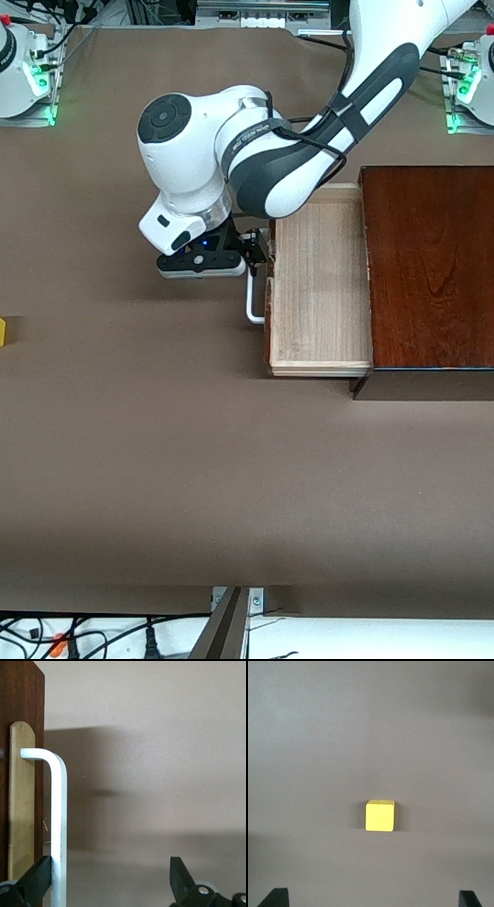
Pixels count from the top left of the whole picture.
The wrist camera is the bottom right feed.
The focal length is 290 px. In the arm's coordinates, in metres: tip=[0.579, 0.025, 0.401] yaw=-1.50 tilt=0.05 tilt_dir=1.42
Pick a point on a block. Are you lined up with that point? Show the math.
Block: at (380, 816)
Going straight down, the gripper lands at: (397, 800)
Error right in the picture: about -0.028 m
Error up in the picture: about -0.020 m
Picture right, in the arm's axes = (cos(yaw), sin(yaw)) = (cos(-1.50), sin(-1.50)) = (0.071, -0.997)
Picture up, in the arm's axes = (-sin(yaw), cos(yaw)) = (0.997, 0.071)
Move = error right * picture right + error up * picture up = -0.028 * (0.071, -0.997) + (-0.020) * (0.997, 0.071) = (-0.022, 0.026) m
Goal = tip + move = (0.579, 0.025) + (-0.022, 0.026) = (0.557, 0.051) m
Length of the move = sqrt((-0.022)^2 + 0.026^2) = 0.034 m
Lined up (within 0.02 m)? 0.034 >= 0.02, so no
